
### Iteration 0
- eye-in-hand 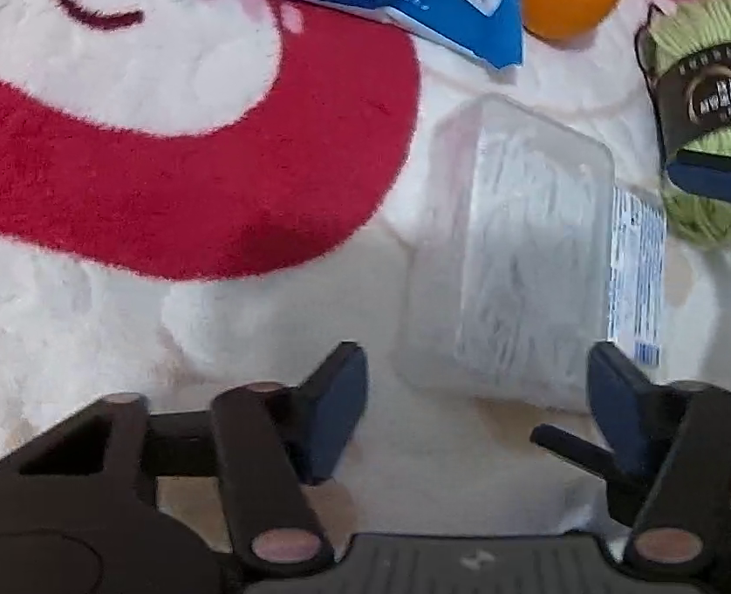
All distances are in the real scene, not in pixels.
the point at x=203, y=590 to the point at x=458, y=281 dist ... 12 cm
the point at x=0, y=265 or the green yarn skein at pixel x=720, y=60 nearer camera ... The point at x=0, y=265
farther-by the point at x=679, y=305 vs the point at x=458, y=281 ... 7 cm
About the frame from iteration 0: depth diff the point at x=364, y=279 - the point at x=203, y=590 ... 12 cm

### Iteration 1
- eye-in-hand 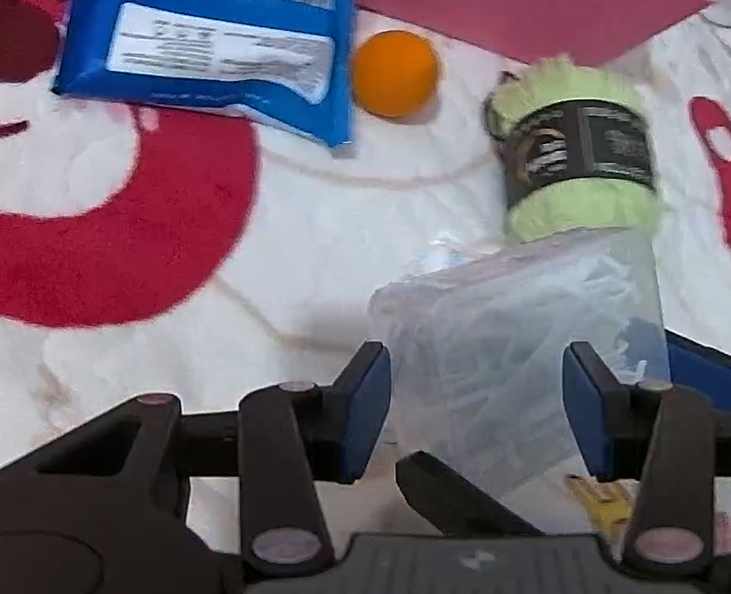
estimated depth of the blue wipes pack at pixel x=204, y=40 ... 22 cm
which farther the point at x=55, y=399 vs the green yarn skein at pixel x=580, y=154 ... The green yarn skein at pixel x=580, y=154
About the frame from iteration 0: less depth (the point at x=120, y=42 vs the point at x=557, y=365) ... The point at x=120, y=42
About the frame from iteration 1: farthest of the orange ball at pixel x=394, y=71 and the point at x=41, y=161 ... The orange ball at pixel x=394, y=71
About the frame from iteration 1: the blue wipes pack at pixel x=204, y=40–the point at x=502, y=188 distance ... 15 cm
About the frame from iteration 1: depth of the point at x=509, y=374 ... 16 cm
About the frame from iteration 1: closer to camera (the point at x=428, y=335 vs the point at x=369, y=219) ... The point at x=428, y=335
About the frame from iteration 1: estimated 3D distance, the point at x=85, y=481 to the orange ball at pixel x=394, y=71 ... 22 cm
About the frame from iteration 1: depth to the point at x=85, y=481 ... 7 cm
